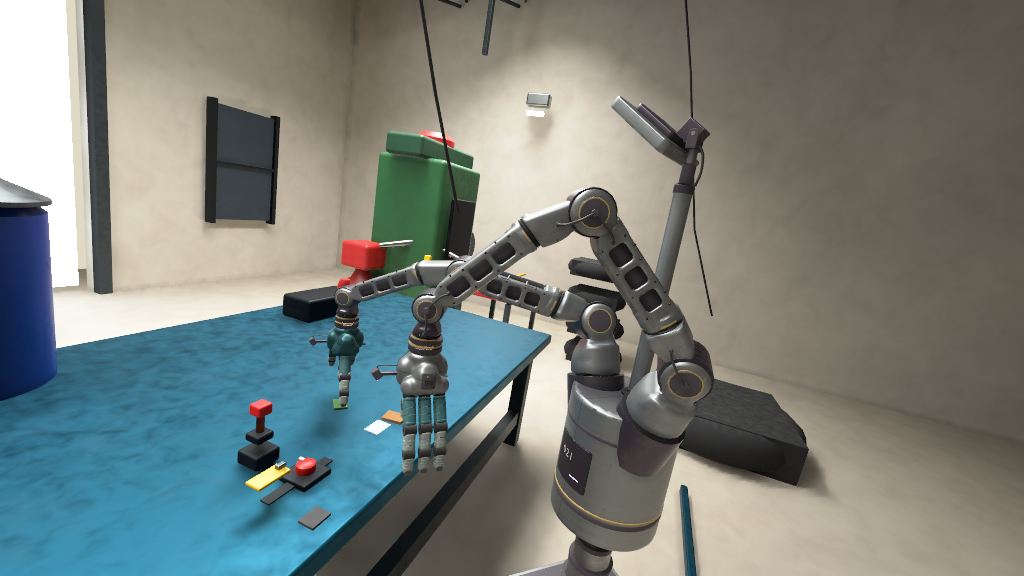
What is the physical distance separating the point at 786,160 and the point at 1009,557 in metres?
4.230

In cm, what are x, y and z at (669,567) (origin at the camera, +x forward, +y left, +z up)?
(212.3, -83.2, -147.6)

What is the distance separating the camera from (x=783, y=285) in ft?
17.490

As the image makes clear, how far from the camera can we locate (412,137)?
4045 millimetres

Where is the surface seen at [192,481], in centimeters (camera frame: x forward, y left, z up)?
(108.2, 86.0, -52.1)

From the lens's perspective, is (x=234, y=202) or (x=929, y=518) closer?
(x=929, y=518)

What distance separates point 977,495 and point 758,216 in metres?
3.387

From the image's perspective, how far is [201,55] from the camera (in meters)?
5.009

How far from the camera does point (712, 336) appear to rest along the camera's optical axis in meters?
5.709

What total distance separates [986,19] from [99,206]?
983.7 cm

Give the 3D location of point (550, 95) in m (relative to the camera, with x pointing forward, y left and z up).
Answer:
(5.782, -0.554, 2.769)

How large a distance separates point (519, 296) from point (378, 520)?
158.5 cm

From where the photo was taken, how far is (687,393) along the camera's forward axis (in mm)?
987

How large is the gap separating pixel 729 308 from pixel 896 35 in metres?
3.618

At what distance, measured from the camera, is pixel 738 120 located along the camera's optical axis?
5.271 m

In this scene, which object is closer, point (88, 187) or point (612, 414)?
point (612, 414)

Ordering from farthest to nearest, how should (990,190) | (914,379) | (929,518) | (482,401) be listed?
(914,379) → (990,190) → (929,518) → (482,401)

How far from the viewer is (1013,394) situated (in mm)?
4674

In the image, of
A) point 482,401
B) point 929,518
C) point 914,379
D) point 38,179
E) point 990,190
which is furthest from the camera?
point 914,379

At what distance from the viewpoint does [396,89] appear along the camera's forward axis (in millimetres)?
6951

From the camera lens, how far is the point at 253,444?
1197 millimetres

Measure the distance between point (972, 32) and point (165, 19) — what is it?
902.7cm

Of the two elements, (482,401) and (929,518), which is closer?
(482,401)
